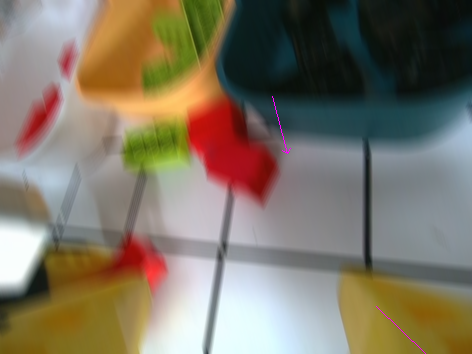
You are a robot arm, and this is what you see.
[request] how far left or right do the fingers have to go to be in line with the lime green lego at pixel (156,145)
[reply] Left: 2.9 inches.
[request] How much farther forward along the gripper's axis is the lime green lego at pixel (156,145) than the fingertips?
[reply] 7.0 inches.
